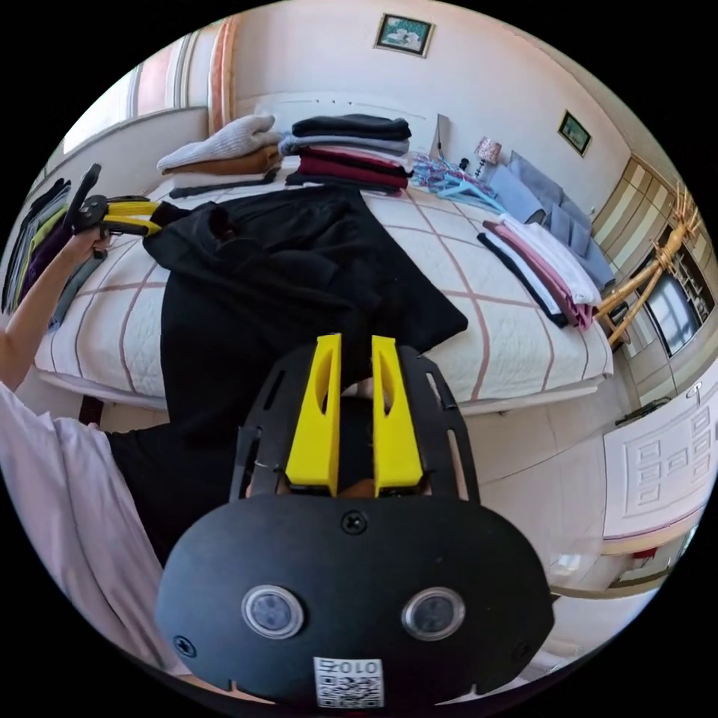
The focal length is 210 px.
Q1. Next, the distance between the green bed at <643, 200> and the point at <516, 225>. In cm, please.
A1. The camera can't see the green bed from here.

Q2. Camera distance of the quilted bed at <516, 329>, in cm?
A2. Depth: 27.2 centimeters.

